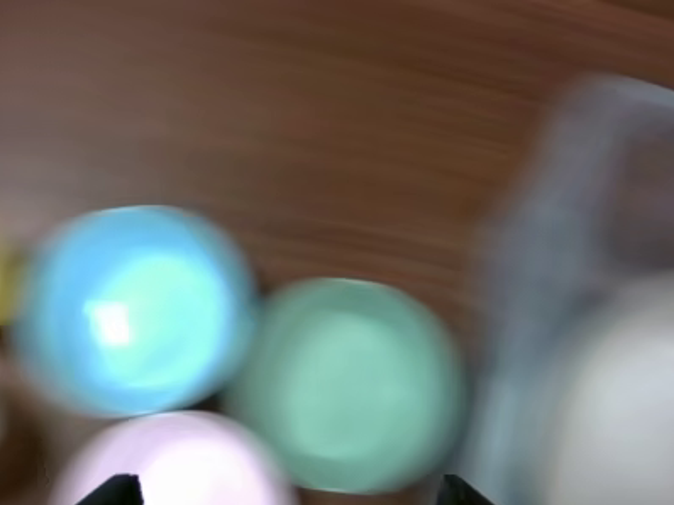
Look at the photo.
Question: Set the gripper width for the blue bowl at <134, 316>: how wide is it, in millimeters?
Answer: 144 mm

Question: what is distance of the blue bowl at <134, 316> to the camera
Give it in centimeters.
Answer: 35.6 cm

